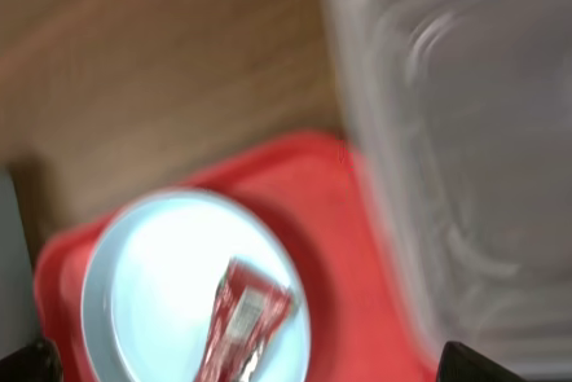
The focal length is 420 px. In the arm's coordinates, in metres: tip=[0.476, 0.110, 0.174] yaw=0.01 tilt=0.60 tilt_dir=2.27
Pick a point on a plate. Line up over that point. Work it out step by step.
Plate: pixel (170, 244)
Going straight down, the gripper lands at: (363, 269)
Error right in the picture ≈ -0.136 m
Error up in the picture ≈ 0.011 m
Picture right, in the arm's axes = (cos(yaw), sin(yaw)) = (cos(0.01), sin(0.01)) = (1.000, 0.010)
Picture up, in the arm's axes = (-sin(yaw), cos(yaw)) = (-0.010, 1.000)
Move = error right × picture right + error up × picture up = -0.136 × (1.000, 0.010) + 0.011 × (-0.010, 1.000) = (-0.136, 0.010) m
New position = tip + move = (0.476, 0.110) + (-0.136, 0.010) = (0.340, 0.120) m
Distance to move = √((-0.136)² + 0.010²) = 0.136 m
Lined up already (within 0.02 m)? 0.136 ≥ 0.02, so no
